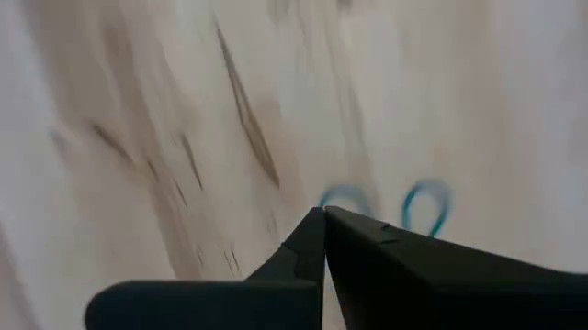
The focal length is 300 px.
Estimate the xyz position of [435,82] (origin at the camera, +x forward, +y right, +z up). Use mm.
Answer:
(184, 88, 52)

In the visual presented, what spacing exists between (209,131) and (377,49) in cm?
11.3

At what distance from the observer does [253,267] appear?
18.8 cm

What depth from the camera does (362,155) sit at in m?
0.186

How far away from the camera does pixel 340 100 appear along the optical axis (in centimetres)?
18.2

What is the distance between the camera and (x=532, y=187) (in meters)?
0.194

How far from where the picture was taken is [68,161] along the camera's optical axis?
6.92 inches

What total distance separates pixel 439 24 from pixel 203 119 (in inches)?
6.11

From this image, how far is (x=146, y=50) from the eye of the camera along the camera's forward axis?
0.567 ft

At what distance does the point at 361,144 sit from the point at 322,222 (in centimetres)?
10.6

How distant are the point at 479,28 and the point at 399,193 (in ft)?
0.372

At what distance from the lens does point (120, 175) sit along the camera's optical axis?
7.02 inches

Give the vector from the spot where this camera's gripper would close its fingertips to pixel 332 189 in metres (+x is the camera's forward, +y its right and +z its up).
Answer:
(0.078, 0.013, 0.004)

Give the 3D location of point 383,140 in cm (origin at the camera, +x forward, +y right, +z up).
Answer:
(18.6, 5.5, 1.6)

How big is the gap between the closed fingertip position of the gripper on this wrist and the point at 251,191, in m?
0.084

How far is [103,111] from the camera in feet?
0.572

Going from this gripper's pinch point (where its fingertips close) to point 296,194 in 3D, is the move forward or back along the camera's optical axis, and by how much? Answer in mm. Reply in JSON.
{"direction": "forward", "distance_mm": 77}

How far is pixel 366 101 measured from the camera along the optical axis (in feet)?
0.600

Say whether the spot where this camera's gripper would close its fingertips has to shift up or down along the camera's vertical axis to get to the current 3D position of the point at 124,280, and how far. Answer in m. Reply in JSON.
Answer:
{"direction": "down", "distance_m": 0.053}

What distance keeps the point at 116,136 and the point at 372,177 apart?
0.158 meters

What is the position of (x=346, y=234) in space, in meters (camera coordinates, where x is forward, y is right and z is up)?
(0.081, 0.014, -0.019)
